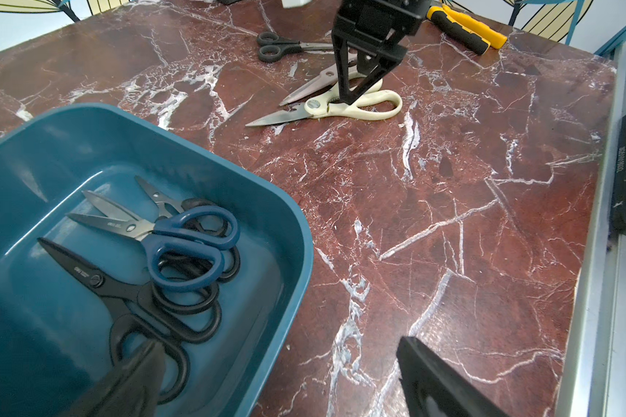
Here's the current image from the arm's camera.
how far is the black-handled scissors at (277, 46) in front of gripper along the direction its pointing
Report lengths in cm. 37 cm
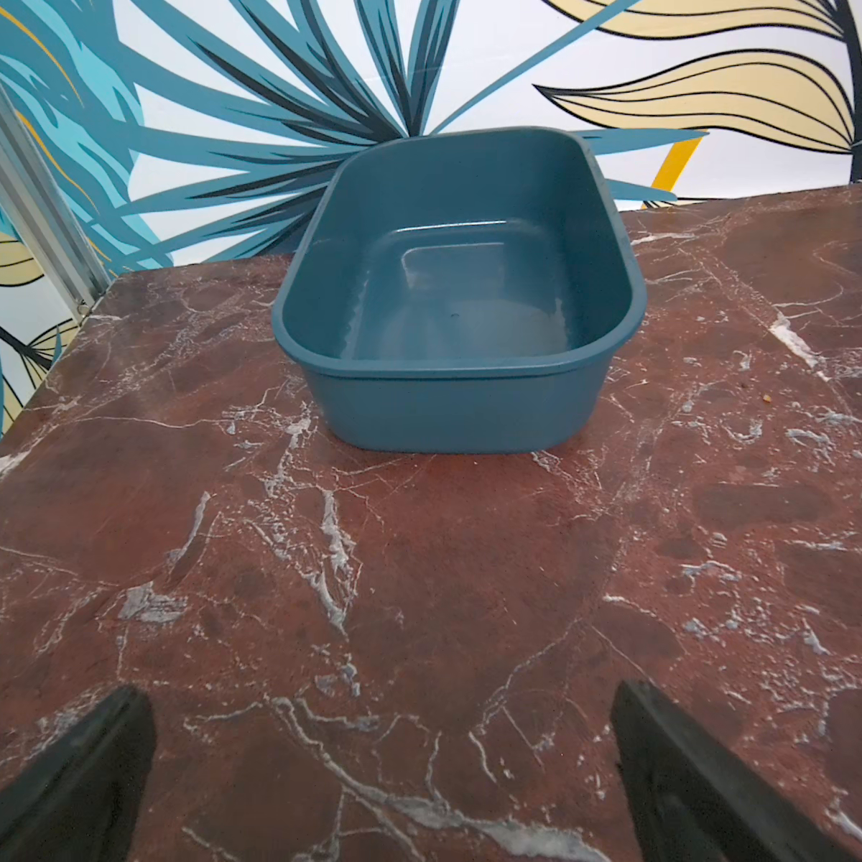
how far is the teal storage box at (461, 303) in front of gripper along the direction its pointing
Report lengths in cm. 27 cm
